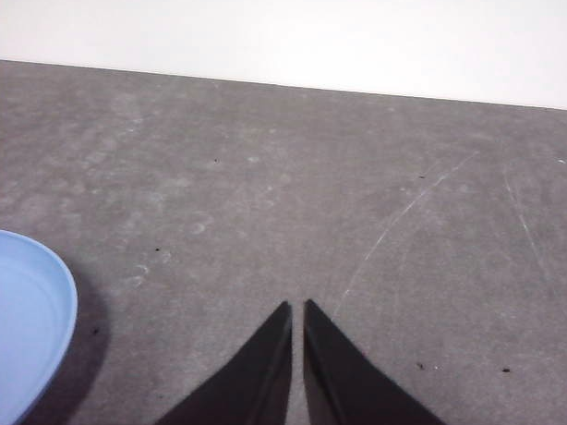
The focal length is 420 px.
Compute the depth of the plate near (25, 323) in camera coordinates.
a) 25 centimeters b) 13 centimeters c) 49 centimeters d) 7 centimeters
a
Does the camera see pixel (123, 229) from a shorter distance than pixel (157, 418)?
a) Yes b) No
b
Tell me by how much pixel (427, 186) is farther from the camera than pixel (82, 400).
a) 22 centimeters b) 13 centimeters c) 39 centimeters
a
how far away is pixel (428, 255) from the camera in this shot
a) 34 centimeters b) 57 centimeters c) 95 centimeters
a
From the camera's point of view, is pixel (561, 34) more than 50 centimeters away?
a) Yes b) No
a
How far is it from pixel (157, 418) over to the plate near (25, 323)?
a) 49 centimeters b) 23 centimeters c) 10 centimeters d) 5 centimeters
c
Length of the straight line joining pixel (561, 34) and pixel (270, 290)?
a) 158 centimeters b) 100 centimeters c) 63 centimeters d) 40 centimeters
c
Estimate how far from the lens pixel (270, 290) is.
a) 29 centimeters b) 15 centimeters c) 8 centimeters
a
